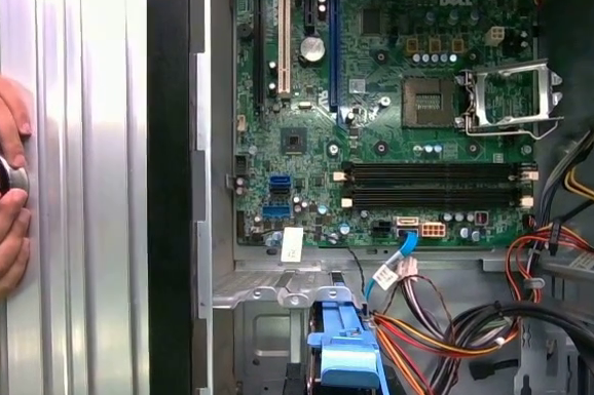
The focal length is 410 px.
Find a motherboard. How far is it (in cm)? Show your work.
Pixel: (371, 137)
Endpoints: (235, 111), (545, 111)
Size in pixels = 545 − 235 = 310 px
Real size ≈ 24.1 cm
Distance from the camera = focal length × real size / size in pixels = 410 × 24.1 / 310 = 31.9 cm
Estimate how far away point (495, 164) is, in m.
0.324
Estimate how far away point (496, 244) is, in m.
0.330
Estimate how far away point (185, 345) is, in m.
0.177
